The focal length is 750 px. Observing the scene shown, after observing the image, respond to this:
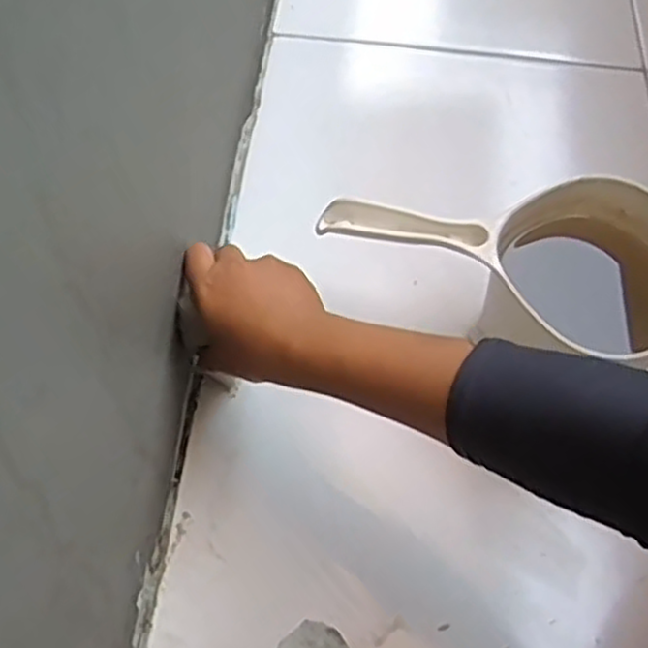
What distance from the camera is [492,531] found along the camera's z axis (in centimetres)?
53.9

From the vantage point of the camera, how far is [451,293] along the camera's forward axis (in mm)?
616

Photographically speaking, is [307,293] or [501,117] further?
[501,117]

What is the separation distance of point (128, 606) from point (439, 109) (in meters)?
0.610

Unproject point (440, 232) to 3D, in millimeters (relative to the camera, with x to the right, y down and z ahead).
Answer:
(83, -66, 543)

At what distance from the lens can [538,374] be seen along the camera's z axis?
357mm

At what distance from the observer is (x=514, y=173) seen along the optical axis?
2.810 feet

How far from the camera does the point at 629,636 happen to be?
19.44 inches

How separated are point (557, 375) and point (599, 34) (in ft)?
3.221

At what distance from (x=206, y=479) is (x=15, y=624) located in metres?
0.274

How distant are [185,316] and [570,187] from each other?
0.979 feet

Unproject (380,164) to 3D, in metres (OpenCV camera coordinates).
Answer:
(0.065, -0.187, 0.884)

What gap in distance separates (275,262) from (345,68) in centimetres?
41.4

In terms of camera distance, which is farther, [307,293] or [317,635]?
[307,293]

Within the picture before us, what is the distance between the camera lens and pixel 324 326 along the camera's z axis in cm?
43.9

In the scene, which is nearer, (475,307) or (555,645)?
(555,645)

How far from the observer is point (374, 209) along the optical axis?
1.806 feet

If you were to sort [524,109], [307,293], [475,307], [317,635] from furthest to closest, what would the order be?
[524,109] → [475,307] → [307,293] → [317,635]

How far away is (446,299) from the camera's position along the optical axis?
2.027 feet

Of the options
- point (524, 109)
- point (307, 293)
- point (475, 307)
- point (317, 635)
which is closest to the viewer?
point (317, 635)

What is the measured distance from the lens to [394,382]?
405 mm

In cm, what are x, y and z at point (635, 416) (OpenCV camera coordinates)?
(13.0, 3.9, 32.1)

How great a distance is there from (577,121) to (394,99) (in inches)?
7.69
